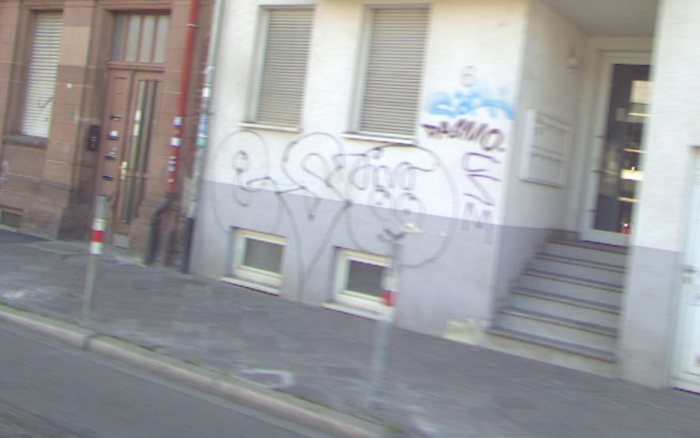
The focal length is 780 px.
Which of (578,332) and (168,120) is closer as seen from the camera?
(578,332)

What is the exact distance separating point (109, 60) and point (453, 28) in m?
6.02

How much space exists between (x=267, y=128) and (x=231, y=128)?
69 centimetres

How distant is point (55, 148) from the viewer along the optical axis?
39.7ft

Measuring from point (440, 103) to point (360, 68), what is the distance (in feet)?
3.96

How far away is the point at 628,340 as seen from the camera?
688 centimetres

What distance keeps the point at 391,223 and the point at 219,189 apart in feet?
8.72

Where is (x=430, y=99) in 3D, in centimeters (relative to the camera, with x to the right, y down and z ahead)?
(87, -121, 822)

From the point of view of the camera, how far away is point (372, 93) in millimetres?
8860

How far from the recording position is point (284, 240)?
375 inches

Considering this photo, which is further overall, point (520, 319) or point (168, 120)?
point (168, 120)

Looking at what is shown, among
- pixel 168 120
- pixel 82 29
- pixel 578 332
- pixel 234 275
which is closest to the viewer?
pixel 578 332

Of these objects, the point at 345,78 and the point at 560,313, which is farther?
the point at 345,78

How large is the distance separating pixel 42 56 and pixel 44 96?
63 centimetres

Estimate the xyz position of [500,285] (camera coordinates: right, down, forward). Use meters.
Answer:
(1.51, 0.64, 7.74)

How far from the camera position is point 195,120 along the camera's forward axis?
10426 millimetres

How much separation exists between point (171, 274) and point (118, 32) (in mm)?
4067

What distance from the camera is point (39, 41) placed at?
12950mm

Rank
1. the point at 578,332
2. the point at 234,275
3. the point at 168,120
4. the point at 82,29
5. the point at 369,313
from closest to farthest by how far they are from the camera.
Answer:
the point at 578,332 < the point at 369,313 < the point at 234,275 < the point at 168,120 < the point at 82,29

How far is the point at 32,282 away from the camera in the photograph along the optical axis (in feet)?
28.7

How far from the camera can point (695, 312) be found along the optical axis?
6687 millimetres

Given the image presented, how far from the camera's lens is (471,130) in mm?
7897

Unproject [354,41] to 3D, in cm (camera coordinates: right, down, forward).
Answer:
(7, -193, 884)
